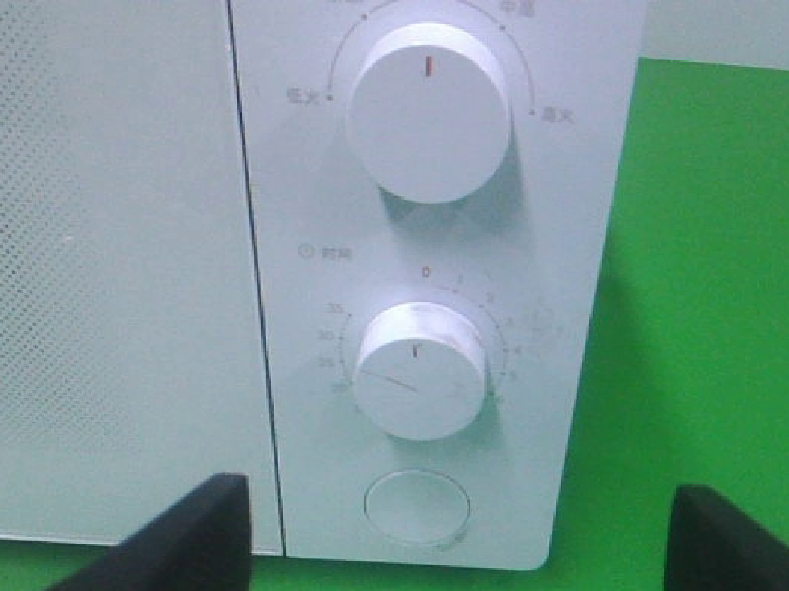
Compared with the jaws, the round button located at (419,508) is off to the left.
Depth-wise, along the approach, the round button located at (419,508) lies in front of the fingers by 114 mm.
